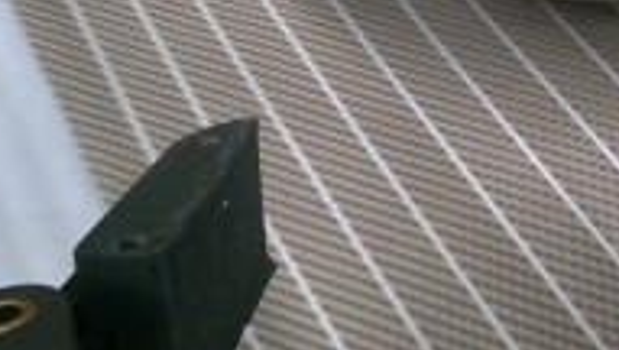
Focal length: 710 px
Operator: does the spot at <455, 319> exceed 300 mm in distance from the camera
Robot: nope
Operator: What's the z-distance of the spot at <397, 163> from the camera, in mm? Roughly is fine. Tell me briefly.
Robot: 143 mm.
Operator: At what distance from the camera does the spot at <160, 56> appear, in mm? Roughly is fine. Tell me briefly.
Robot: I'd say 166 mm.
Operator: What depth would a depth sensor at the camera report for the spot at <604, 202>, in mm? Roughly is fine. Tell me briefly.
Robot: The camera is 130 mm from the spot at <604, 202>.
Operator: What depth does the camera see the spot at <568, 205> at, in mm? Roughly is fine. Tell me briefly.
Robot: I'd estimate 132 mm.
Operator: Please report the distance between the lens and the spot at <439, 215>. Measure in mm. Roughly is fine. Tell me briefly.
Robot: Close to 137 mm.
